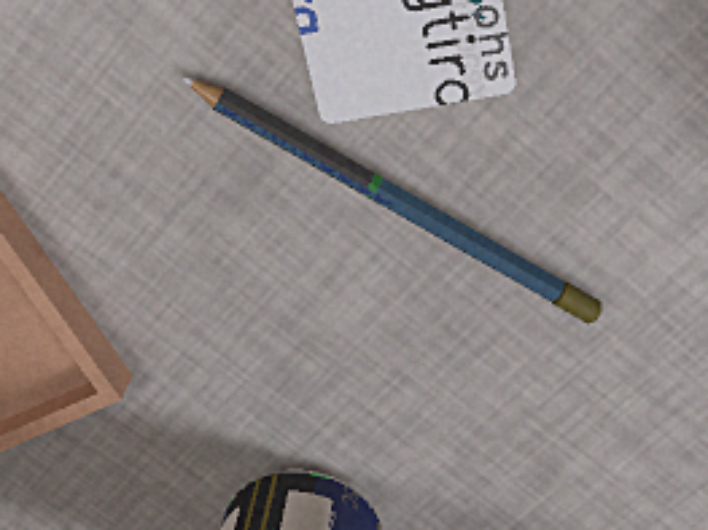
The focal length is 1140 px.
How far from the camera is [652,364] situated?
342 millimetres

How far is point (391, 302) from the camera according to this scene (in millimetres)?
340

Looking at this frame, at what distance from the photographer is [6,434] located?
1.181 ft

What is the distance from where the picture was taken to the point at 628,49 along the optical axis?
0.977ft

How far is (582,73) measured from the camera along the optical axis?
302mm

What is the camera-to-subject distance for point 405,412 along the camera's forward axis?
359 mm

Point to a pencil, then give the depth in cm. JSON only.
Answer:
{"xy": [399, 200], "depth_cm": 31.6}

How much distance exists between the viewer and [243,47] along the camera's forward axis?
306mm
